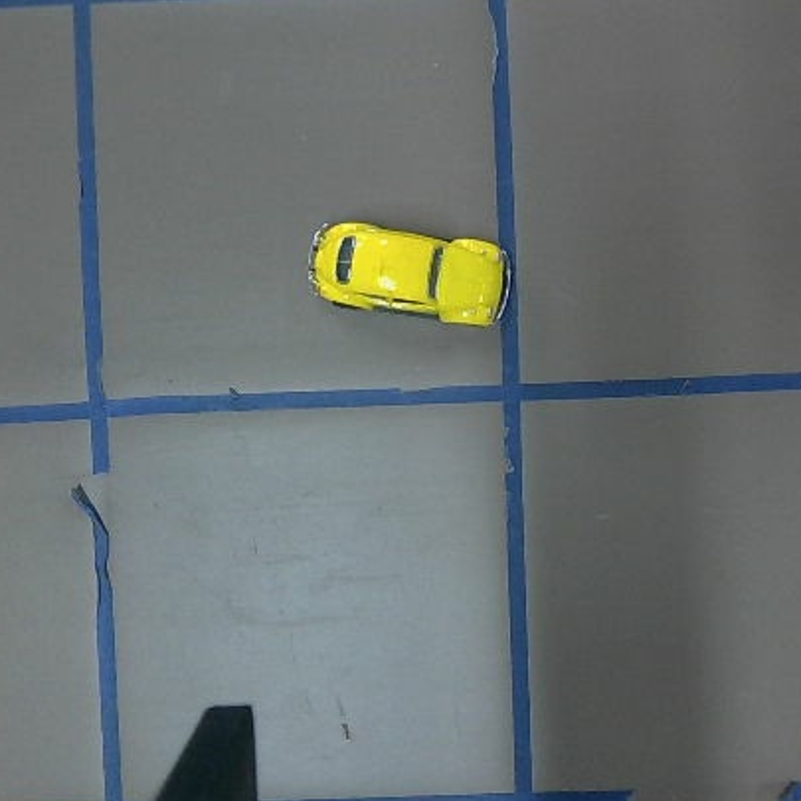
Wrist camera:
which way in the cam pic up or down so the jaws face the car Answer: up
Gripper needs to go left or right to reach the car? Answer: left
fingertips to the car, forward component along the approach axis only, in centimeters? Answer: 35.0 cm
